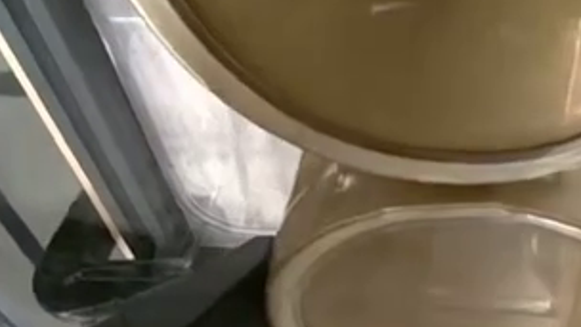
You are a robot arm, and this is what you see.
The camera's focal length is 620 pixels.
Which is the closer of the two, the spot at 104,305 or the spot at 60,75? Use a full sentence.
The spot at 104,305 and the spot at 60,75 differ in depth, and the closer of them is the spot at 60,75.

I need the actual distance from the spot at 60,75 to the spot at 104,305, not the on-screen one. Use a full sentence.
The distance of the spot at 60,75 from the spot at 104,305 is about 10.2 cm.

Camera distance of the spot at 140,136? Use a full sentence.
Measured from the camera, the spot at 140,136 is 24.2 cm away.

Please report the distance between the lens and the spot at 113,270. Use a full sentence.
Looking through the camera, the spot at 113,270 is about 27.9 cm away.

